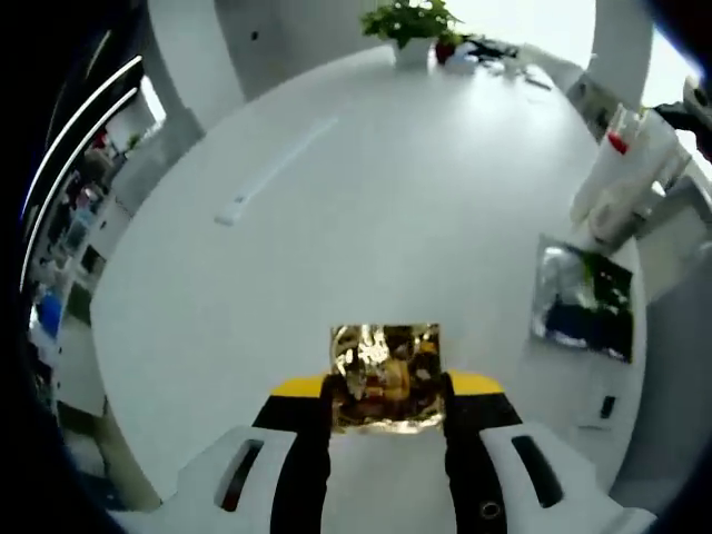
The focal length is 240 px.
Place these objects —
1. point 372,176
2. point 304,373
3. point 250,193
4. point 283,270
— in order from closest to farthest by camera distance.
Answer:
point 304,373 → point 283,270 → point 372,176 → point 250,193

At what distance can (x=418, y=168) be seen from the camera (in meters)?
0.283

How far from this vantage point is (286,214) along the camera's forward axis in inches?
10.74

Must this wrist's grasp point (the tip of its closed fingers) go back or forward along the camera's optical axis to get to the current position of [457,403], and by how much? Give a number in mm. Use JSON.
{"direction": "back", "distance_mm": 50}

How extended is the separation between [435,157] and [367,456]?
0.349 m

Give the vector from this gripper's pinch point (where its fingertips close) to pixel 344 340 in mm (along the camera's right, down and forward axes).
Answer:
(-17, -11, 9)

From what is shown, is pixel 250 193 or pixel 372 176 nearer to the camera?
pixel 372 176

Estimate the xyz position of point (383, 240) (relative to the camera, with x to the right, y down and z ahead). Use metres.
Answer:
(0.005, -0.033, 0.235)

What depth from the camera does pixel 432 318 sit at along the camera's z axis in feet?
0.628

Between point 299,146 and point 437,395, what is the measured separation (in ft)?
1.364

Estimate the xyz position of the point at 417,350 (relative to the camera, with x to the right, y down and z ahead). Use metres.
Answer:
(0.022, 0.042, 0.123)

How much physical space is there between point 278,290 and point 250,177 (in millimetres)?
240

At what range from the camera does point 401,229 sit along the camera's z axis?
0.238 metres

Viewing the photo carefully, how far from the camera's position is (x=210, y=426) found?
15.6 cm

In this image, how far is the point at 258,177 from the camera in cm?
32.8

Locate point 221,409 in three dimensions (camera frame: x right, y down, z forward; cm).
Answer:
(-15.3, 13.3, 16.6)

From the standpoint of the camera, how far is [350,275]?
8.67 inches

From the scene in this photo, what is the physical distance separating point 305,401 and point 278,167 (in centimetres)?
36.2

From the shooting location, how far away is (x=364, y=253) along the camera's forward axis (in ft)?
0.755

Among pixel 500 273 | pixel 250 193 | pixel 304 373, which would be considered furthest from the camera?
pixel 250 193

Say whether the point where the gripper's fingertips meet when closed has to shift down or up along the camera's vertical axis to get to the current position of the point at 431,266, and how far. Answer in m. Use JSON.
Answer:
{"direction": "up", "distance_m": 0.057}

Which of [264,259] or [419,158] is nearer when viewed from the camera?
[264,259]

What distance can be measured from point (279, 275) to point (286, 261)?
0.016 m

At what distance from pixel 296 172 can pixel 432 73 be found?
618 millimetres

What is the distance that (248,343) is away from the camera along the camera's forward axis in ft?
0.650

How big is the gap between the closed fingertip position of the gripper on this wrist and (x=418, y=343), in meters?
0.028

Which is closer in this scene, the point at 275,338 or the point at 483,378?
the point at 483,378
